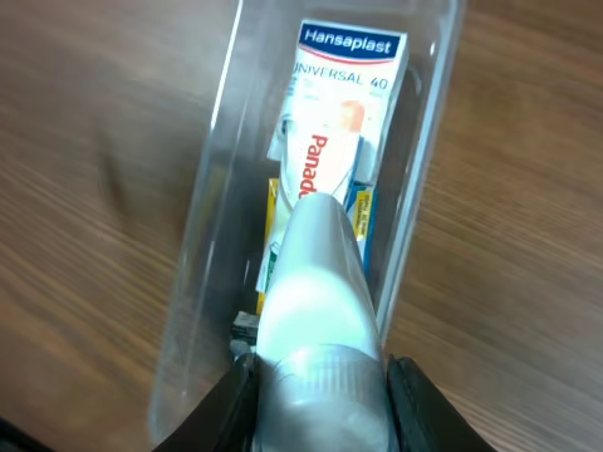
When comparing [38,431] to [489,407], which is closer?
[489,407]

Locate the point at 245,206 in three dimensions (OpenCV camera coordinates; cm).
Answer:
(-4.7, -1.7, 35.6)

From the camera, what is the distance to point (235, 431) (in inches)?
2.66

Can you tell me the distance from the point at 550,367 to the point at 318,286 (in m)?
0.291

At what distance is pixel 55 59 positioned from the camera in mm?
405

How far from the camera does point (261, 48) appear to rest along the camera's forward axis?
353mm

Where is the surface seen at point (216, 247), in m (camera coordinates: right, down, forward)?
(-0.073, 0.019, 0.363)

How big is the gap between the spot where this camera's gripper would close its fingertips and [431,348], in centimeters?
25.0

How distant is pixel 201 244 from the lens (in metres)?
0.367

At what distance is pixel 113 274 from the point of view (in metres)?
0.389

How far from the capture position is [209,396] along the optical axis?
72 mm

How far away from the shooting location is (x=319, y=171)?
0.272 metres

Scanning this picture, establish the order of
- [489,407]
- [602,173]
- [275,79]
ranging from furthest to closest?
[275,79]
[489,407]
[602,173]

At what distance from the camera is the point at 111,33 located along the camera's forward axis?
1.281 feet

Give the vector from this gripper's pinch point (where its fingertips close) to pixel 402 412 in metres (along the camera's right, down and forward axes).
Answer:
(0.011, 0.001, -0.019)

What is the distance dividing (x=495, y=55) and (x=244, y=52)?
20.8cm

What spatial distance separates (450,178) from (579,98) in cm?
11.3

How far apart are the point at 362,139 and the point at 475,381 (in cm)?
20.7

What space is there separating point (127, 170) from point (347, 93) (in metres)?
0.222

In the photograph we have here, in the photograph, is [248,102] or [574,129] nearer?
[574,129]

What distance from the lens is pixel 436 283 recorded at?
316 millimetres

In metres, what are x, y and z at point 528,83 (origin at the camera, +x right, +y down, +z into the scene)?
(0.175, -0.110, 0.299)

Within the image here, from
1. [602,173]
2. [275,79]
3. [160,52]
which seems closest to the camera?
[602,173]

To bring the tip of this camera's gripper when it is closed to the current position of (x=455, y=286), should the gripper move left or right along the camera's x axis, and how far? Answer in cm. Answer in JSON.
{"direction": "right", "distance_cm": 11.4}

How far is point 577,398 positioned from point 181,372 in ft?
1.066

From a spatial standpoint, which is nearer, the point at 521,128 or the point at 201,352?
the point at 521,128

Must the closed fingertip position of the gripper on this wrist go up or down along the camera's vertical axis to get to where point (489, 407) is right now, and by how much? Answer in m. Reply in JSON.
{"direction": "down", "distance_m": 0.107}
